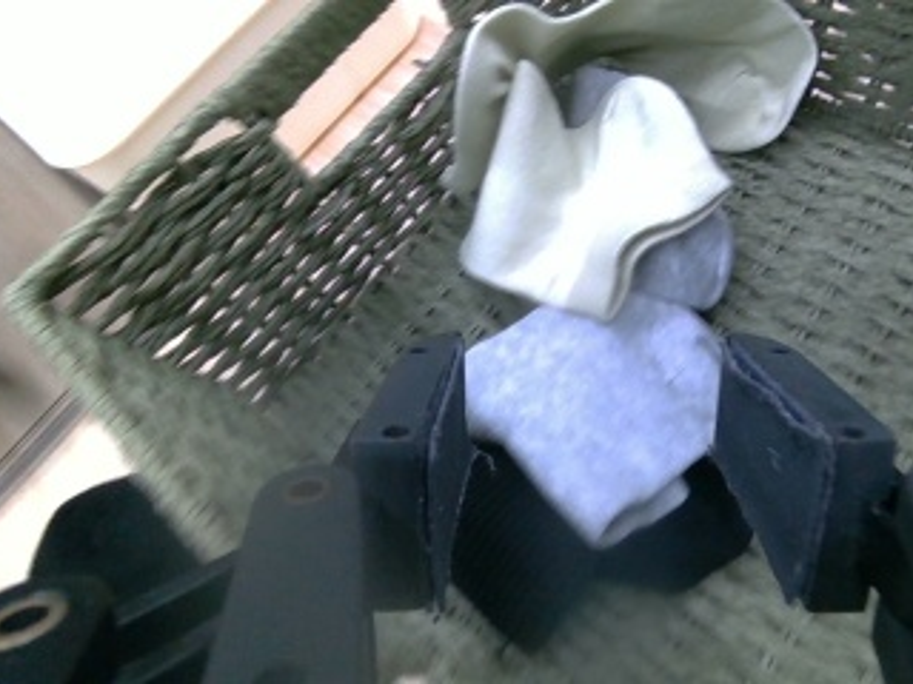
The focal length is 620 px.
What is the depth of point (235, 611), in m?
0.052
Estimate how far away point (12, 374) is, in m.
0.323
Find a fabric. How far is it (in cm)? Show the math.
Pixel: (603, 186)
Edge pixels: (494, 160), (696, 222)
Apparent size = sqrt((696 - 494)**2 + (222 - 160)**2) = 211 px
Physical size ~ 7.5 cm
Distance = focal length * physical size / apparent size = 620 * 7.5 / 211 = 22.0 cm
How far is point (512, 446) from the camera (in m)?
0.189
